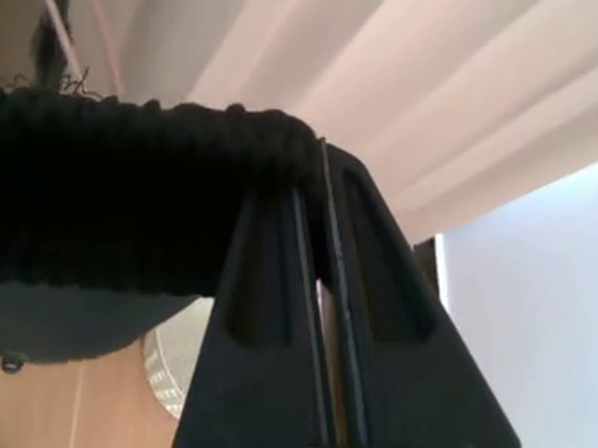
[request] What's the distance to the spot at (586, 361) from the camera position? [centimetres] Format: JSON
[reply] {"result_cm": 105.7}
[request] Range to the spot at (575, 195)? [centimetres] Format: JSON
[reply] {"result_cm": 113.2}
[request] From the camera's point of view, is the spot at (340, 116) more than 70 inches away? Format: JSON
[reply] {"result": false}
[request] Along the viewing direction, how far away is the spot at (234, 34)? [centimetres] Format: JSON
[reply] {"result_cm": 77.5}
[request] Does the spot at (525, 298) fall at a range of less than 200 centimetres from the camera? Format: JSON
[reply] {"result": true}
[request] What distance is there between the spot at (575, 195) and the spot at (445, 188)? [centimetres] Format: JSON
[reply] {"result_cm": 25.9}
